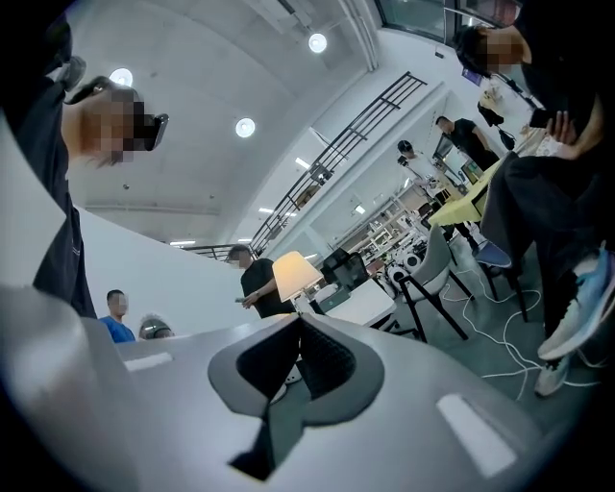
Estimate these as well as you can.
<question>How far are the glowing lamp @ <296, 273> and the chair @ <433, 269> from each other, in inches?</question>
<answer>About 33.6 inches apart.</answer>
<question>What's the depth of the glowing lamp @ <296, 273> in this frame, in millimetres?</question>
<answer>Depth: 579 millimetres.</answer>
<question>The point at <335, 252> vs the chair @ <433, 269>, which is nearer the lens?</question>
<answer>The nearer one is the chair @ <433, 269>.</answer>
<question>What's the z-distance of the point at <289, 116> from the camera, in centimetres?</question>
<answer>Depth: 341.9 centimetres.</answer>
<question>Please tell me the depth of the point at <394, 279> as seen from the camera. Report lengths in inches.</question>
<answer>Maybe 85.2 inches.</answer>
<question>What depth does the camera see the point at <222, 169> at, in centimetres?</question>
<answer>Its depth is about 389.9 centimetres.</answer>
